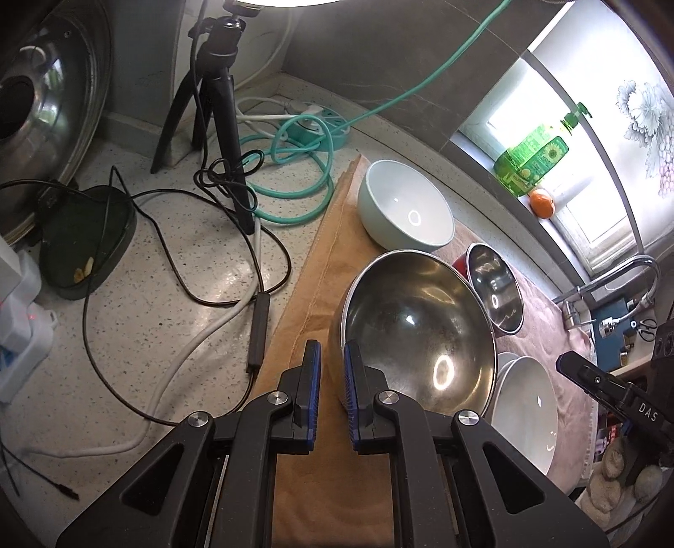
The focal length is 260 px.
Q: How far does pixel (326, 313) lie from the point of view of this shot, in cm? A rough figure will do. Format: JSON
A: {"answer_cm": 21}
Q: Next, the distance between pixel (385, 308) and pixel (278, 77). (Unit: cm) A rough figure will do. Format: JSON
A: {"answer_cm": 47}
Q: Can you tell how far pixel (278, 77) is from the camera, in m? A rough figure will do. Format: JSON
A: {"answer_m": 0.37}
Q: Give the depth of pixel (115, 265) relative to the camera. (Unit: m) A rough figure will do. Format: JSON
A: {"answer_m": 0.19}
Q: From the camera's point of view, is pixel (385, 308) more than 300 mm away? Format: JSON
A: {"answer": false}
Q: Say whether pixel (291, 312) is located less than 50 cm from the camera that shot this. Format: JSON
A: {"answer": true}
